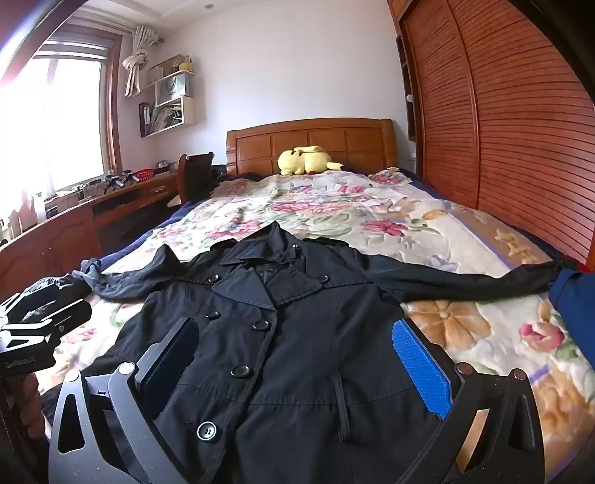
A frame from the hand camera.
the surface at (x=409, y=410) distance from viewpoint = 0.172 m
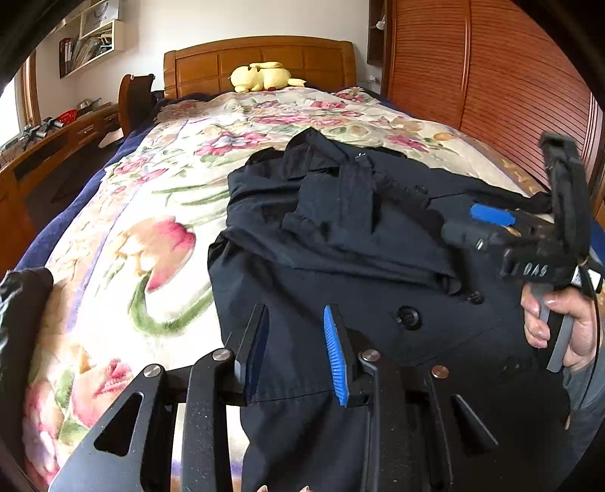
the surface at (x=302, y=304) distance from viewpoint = 0.188 m
